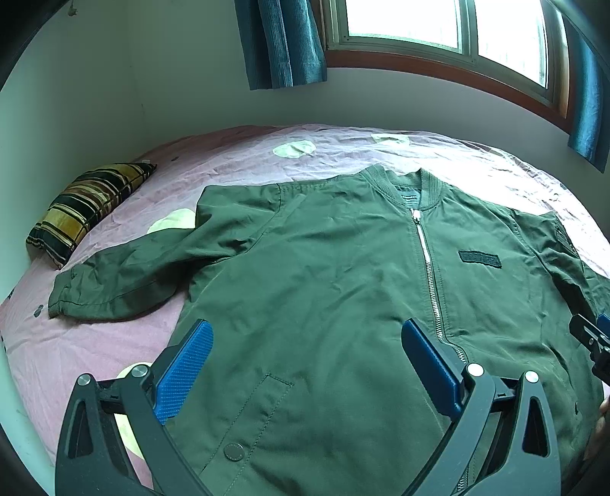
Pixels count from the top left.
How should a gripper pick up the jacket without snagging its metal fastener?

Pinch the fabric at a shoulder or sleeve, keeping the jaws clear of the metal teeth.

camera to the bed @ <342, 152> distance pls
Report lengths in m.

approx. 0.489 metres

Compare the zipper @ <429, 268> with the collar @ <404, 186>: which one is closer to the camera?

the zipper

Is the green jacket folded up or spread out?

Spread out

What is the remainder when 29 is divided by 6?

Five

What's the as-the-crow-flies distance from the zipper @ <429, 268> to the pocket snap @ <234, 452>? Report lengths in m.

approx. 0.264 metres

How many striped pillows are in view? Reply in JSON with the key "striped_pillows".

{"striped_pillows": 1}

